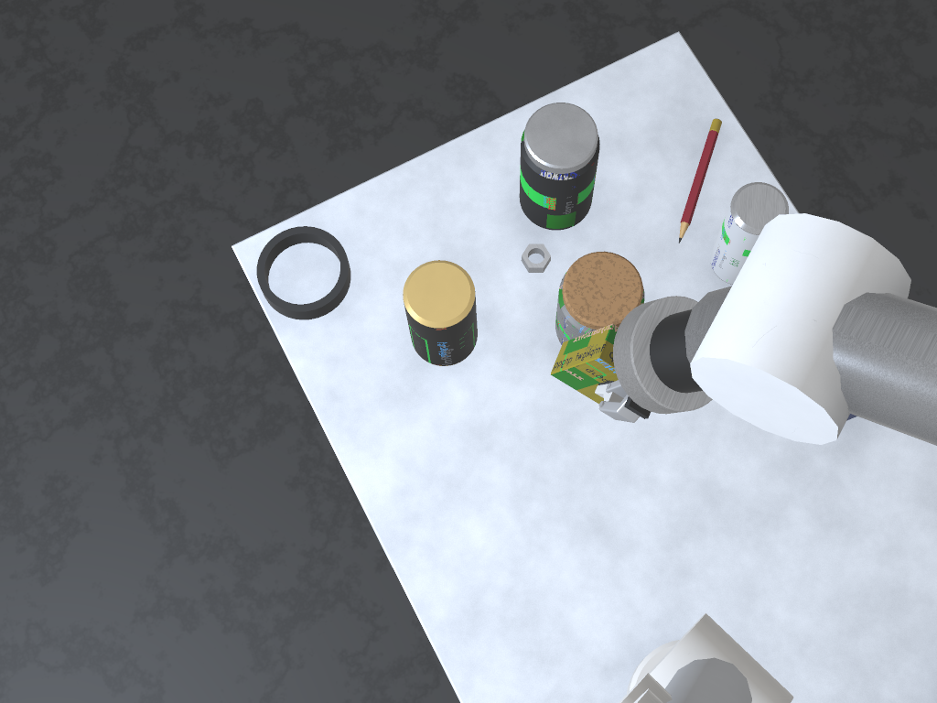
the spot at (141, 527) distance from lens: 2.19 m
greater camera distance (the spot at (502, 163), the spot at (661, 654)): the spot at (502, 163)
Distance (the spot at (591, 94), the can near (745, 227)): 0.28 m
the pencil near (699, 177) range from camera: 1.36 m
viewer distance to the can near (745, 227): 1.21 m
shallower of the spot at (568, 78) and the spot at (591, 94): the spot at (591, 94)
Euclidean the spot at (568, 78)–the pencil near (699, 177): 1.12 m
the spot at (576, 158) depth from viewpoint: 1.22 m
